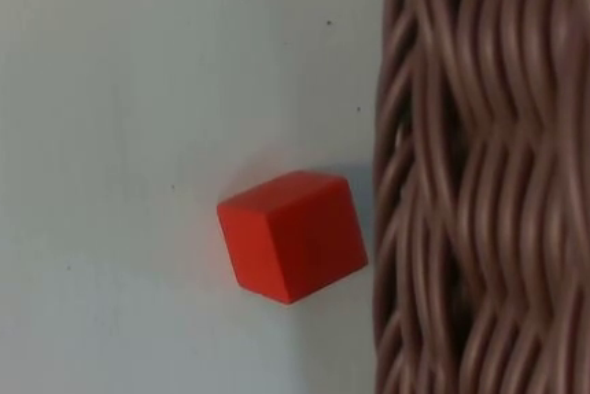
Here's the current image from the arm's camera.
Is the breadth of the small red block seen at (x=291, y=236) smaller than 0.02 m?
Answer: No
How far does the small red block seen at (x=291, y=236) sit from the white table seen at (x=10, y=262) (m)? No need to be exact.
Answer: Around 0.08 m
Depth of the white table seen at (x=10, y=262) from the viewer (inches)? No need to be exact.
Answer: Around 9 in
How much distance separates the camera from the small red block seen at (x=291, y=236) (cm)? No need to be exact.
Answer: Around 24 cm
